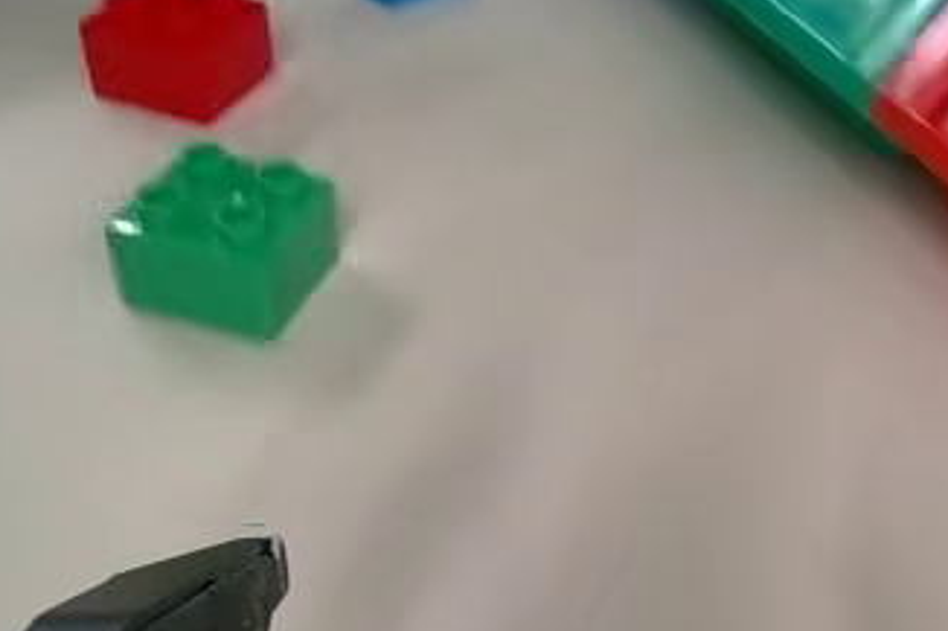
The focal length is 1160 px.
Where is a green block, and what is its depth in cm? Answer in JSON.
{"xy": [225, 239], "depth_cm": 20.7}
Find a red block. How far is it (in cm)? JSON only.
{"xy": [175, 45], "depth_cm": 25.9}
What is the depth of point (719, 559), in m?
0.192
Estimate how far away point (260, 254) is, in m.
0.207
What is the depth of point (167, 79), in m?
0.263
